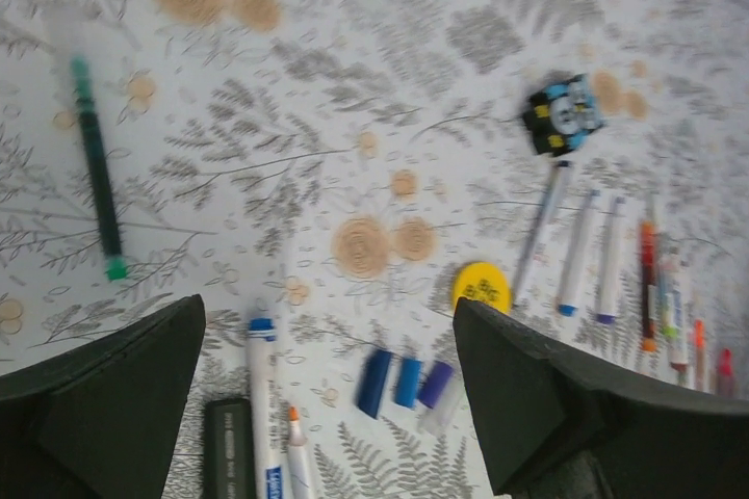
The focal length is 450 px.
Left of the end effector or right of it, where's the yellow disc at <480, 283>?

Right.

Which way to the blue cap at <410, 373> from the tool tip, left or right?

Right.

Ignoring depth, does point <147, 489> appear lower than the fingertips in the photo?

Yes.

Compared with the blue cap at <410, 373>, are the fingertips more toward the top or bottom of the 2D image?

Top.

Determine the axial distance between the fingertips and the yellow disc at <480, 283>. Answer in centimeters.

Approx. 10.7 centimeters.

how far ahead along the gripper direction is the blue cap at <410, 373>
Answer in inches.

Approx. 1.8 inches.

